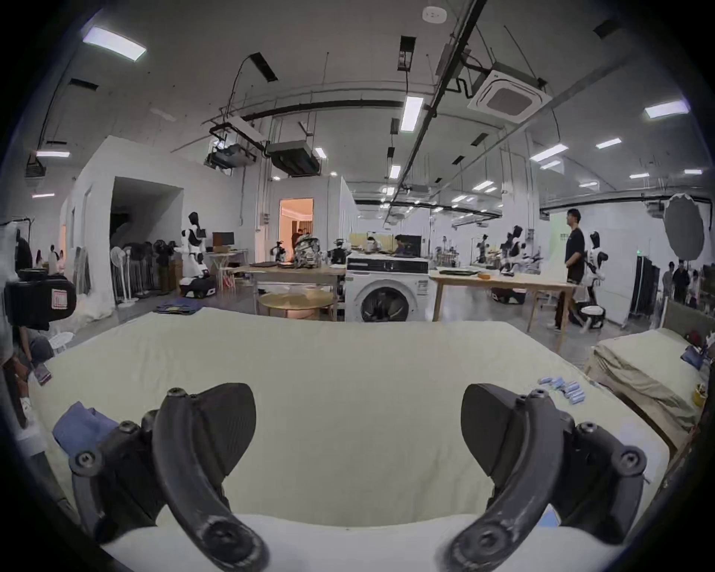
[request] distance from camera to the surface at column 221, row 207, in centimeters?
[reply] 487.6 centimeters
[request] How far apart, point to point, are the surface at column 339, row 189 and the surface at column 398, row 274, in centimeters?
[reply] 551.1 centimeters
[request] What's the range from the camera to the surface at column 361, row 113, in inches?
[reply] 207.2 inches
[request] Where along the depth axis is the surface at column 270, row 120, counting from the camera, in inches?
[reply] 184.2 inches
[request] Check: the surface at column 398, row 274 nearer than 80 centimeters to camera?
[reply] no
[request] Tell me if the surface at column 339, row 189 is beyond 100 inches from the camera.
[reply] yes
